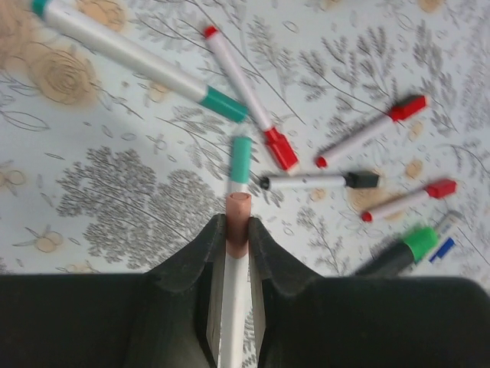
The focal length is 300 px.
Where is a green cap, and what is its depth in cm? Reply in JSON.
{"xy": [423, 239], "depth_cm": 29.1}
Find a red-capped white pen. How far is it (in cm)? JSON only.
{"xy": [442, 188], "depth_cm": 28.2}
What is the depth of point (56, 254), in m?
0.19
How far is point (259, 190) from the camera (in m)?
0.22
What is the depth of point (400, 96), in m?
0.25
